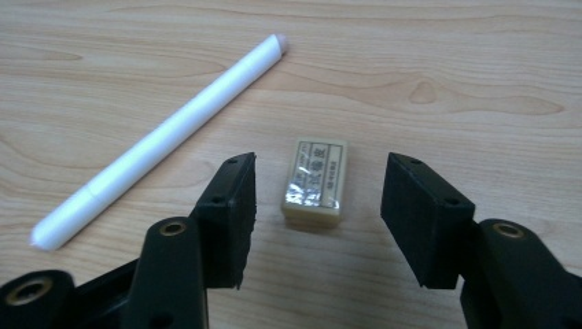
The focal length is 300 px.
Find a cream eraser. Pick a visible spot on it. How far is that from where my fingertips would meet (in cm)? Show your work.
Where the fingertips would meet: at (314, 181), depth ~ 11.2 cm
Cream eraser: at (312, 200), depth ~ 11.0 cm
Ahead = object depth - fingertip depth = 11.0 - 11.2 = -0.2 cm
Right of the fingertips ~ -0.1 cm
Down from the fingertips ~ 0.7 cm
Straight-line distance = sqrt(ahead**2 + right**2 + down**2) = sqrt((-0.2)**2 + (-0.1)**2 + 0.7**2) = 0.7 cm
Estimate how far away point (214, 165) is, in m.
0.137
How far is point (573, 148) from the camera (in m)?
0.122
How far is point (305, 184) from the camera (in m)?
0.113
